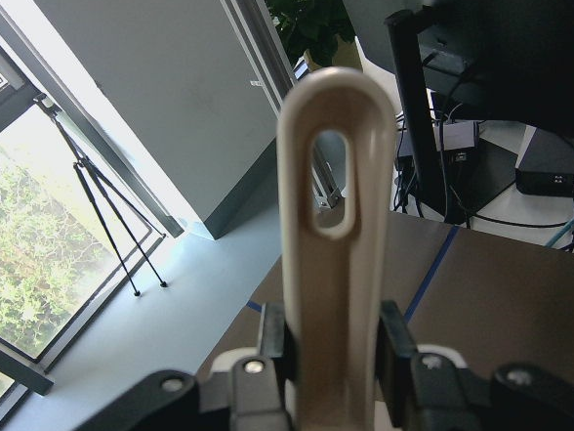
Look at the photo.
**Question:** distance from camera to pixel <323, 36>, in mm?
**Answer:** 2043 mm

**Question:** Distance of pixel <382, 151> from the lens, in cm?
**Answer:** 12.2 cm

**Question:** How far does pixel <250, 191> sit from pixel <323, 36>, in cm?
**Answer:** 77.2 cm

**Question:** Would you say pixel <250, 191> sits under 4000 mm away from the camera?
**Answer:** Yes

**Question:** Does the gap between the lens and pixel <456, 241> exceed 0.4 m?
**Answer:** Yes

